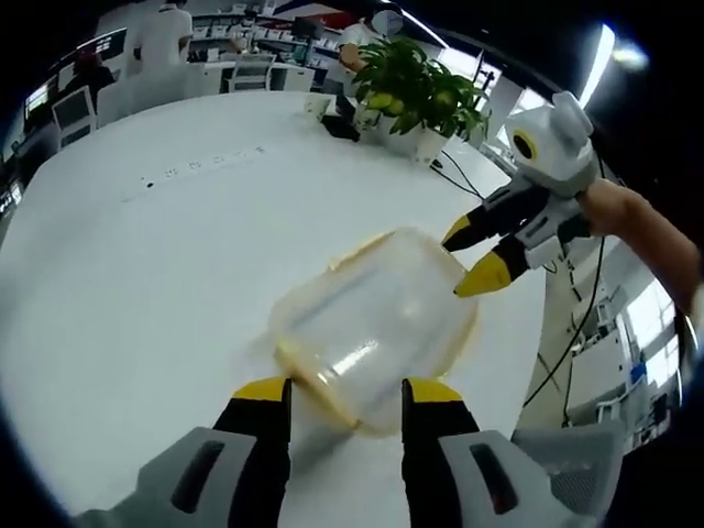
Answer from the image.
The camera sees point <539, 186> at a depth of 0.156 m.
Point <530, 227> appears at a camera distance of 0.142 m.
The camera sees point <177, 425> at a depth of 0.113 m.
